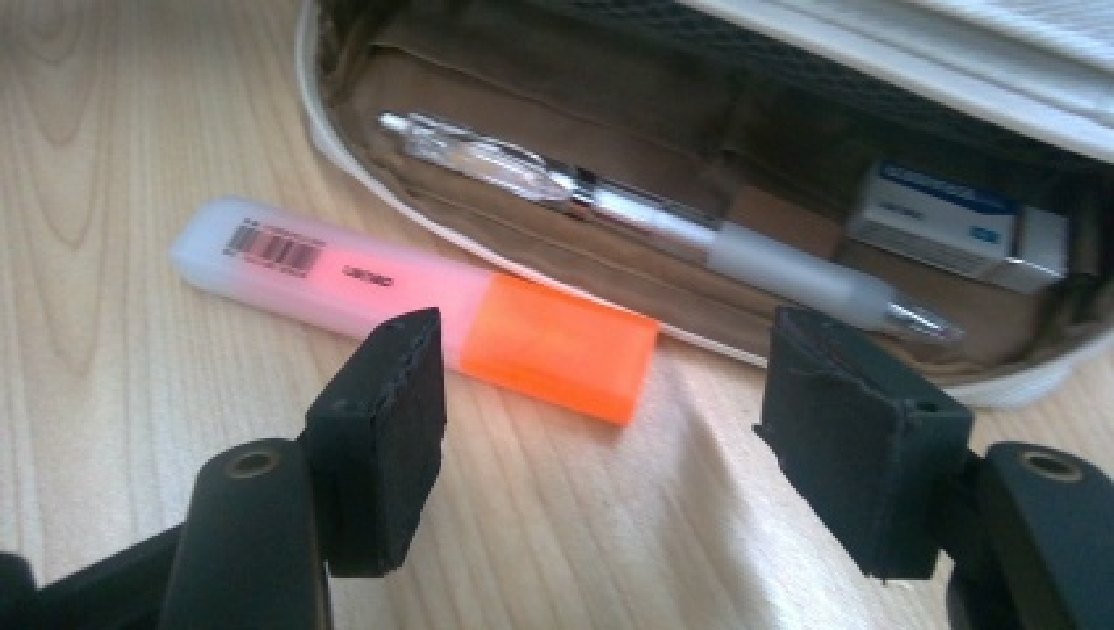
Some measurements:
Question: With a dark bar growing down from the image's top, would the pen near (729,248) stay uncovered longer than the orange highlighter near (563,347)?
a) yes
b) no
Answer: b)

Question: Should the camera pan right to bring the pen near (729,248) to the centre of the shot?
a) yes
b) no
Answer: a)

